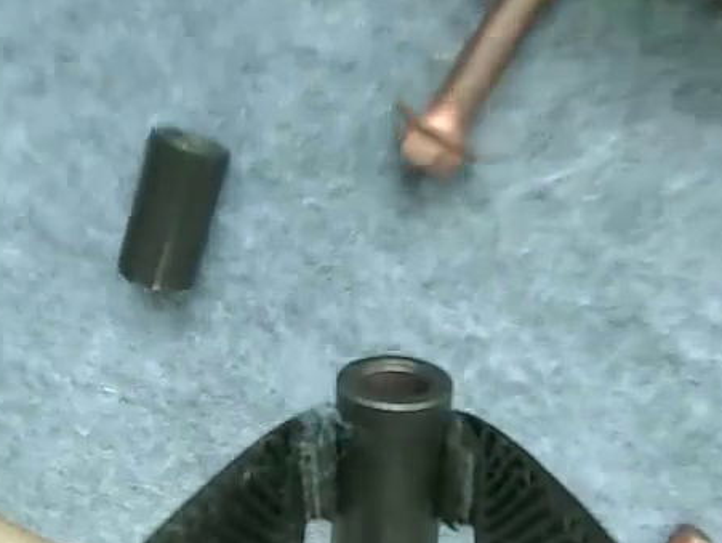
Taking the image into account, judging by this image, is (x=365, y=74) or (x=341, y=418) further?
(x=365, y=74)

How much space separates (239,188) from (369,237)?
33 millimetres

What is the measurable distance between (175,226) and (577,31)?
0.098 m

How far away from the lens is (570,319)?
17.0 cm

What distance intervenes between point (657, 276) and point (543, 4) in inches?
2.60

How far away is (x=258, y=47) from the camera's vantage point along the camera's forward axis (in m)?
0.168

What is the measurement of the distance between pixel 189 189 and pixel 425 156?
0.174 ft

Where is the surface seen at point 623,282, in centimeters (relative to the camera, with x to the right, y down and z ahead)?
(6.2, 0.3, 16.5)

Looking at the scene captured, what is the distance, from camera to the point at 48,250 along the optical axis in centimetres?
19.1

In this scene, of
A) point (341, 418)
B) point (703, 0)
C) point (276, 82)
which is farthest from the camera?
point (276, 82)

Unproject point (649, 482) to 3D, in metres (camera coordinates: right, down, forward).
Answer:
(0.073, 0.053, 0.175)

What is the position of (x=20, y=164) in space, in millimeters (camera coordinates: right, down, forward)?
(-82, -26, 186)

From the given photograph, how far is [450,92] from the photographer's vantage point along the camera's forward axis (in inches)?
6.03

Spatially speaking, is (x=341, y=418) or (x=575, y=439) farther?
(x=575, y=439)

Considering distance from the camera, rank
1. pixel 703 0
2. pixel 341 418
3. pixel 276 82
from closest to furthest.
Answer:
pixel 341 418, pixel 703 0, pixel 276 82

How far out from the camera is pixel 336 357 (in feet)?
0.602

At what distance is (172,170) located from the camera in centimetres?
16.3

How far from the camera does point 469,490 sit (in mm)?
111

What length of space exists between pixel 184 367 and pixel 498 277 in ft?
0.278

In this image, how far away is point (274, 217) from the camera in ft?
0.583

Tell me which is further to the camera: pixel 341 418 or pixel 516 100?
pixel 516 100

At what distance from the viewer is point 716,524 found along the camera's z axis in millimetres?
174

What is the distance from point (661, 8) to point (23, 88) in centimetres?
14.7
